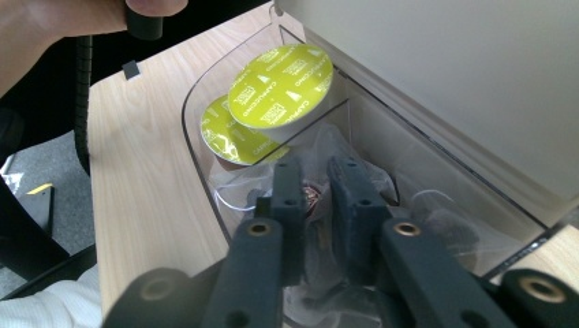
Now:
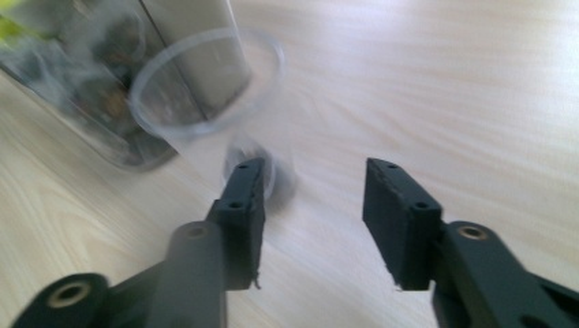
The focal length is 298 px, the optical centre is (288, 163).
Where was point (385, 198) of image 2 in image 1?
on the gripper
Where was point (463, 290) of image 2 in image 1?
on the gripper
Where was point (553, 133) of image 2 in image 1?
out of view
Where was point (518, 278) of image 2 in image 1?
on the gripper
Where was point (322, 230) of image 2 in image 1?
out of view
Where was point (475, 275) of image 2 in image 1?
on the gripper
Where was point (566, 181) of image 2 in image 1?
out of view
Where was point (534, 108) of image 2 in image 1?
out of view
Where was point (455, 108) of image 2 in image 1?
out of view
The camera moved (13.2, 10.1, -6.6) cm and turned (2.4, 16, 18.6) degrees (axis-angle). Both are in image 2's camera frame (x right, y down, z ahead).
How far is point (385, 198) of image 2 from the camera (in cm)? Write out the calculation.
Same point in image 1: it moves with the camera, so can't triangulate
Depth by eye ≈ 8.6 cm
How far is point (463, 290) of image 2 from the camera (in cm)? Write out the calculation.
Same point in image 1: it moves with the camera, so can't triangulate
Depth by eye ≈ 5.7 cm
